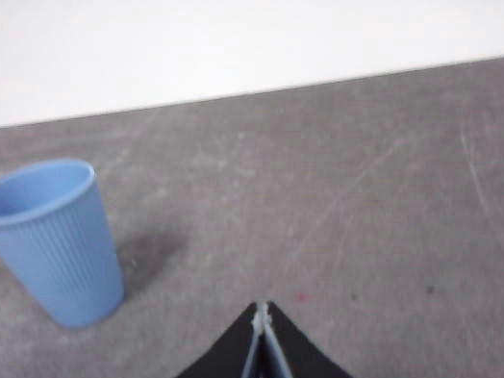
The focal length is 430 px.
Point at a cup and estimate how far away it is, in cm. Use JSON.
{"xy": [50, 240], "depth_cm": 25.7}
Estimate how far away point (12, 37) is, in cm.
70.8
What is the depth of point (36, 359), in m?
0.305
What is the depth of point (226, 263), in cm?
36.2
